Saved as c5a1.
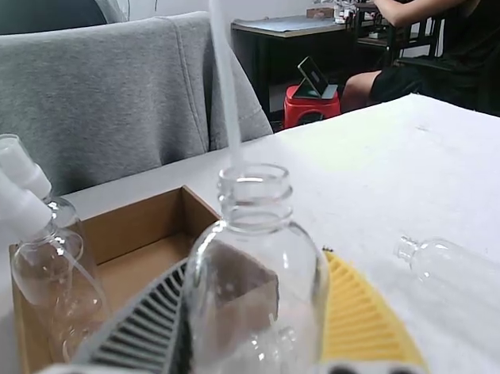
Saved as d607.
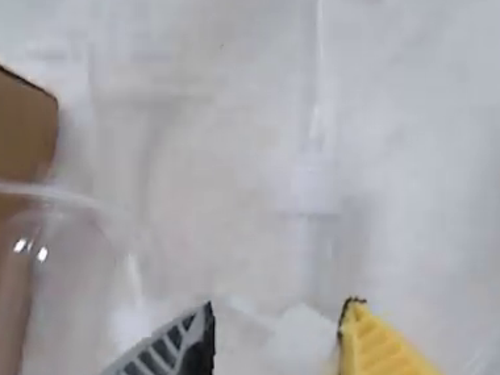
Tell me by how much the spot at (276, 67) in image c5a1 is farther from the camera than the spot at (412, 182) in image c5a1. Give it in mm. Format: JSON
{"estimate_mm": 1710}

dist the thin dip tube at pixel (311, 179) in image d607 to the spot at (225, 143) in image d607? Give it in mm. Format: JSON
{"estimate_mm": 35}

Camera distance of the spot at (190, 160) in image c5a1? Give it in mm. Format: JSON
{"estimate_mm": 605}

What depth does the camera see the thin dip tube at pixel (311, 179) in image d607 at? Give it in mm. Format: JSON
{"estimate_mm": 195}

